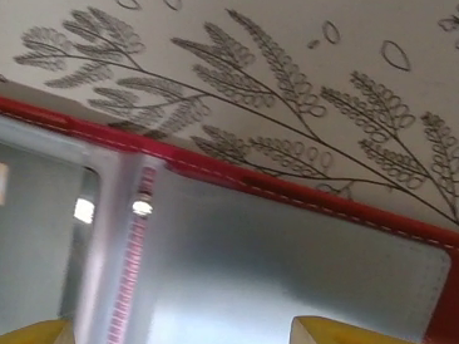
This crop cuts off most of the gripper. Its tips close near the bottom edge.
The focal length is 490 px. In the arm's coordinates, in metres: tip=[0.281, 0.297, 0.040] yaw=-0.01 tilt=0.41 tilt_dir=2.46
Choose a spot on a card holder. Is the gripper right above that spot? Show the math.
Card holder: at (202, 255)
Spot straight below the gripper: (213, 287)
Gap right in the image ~ -0.003 m
Gap up in the image ~ 0.008 m
Image right, in the arm's axes = (cos(yaw), sin(yaw)) = (cos(-0.01), sin(-0.01)) = (1.000, -0.010)
Image up, in the arm's axes = (-sin(yaw), cos(yaw)) = (0.010, 1.000)
Move = gap right * image right + gap up * image up = -0.003 * (1.000, -0.010) + 0.008 * (0.010, 1.000) = (-0.003, 0.008) m
New position = tip + move = (0.281, 0.297) + (-0.003, 0.008) = (0.278, 0.305) m
Length of the move = sqrt((-0.003)**2 + 0.008**2) = 0.009 m
Lined up (within 0.02 m)? 0.009 < 0.02, so yes
